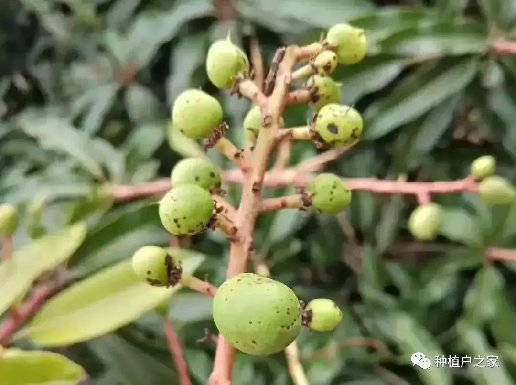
### What is the depth value of the round green fruit at [256, 314]?
(a) 4.9 in
(b) 3.3 in
(a) 4.9 in

### Which of these two is further from the camera: the point at [263, 310], the green leaf at [101, 304]?
(a) the point at [263, 310]
(b) the green leaf at [101, 304]
(b) the green leaf at [101, 304]

### Guess how far the point at [426, 50] is from the lens.
(a) 2.6 in
(b) 4.8 in
(c) 9.0 in
(c) 9.0 in

### How far is the point at [392, 44] from me, looking through this camera?
(a) 14.0 in
(b) 8.8 in
(b) 8.8 in

### Give me the depth of the point at [313, 53].
(a) 5.9 in
(b) 1.4 in
(c) 11.8 in
(d) 2.9 in
(a) 5.9 in

### What is the Euclidean distance between the round green fruit at [256, 314] and the green leaf at [101, 304]?
(a) 14.5 in
(b) 7.1 in
(c) 29.5 in
(d) 3.5 in
(d) 3.5 in

### Now find how far the point at [263, 310] is from the point at [392, 44].
(a) 3.0 in
(b) 4.6 in
(b) 4.6 in

